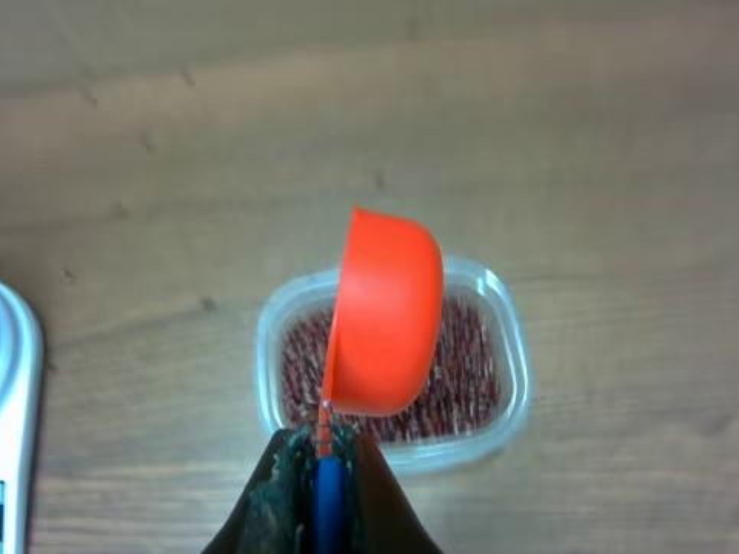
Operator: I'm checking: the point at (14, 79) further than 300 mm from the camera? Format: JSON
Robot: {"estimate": true}
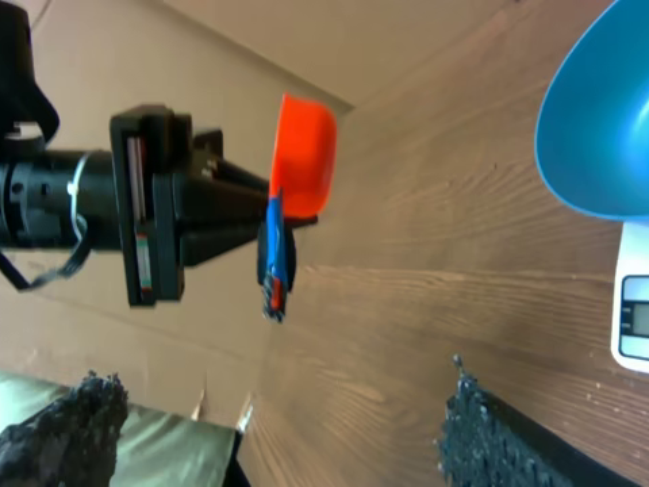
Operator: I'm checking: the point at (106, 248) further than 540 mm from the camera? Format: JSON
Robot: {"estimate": false}
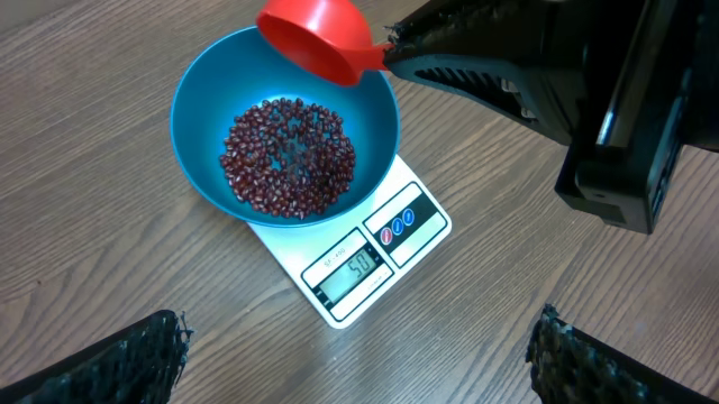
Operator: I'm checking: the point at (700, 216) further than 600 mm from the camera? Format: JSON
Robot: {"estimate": false}
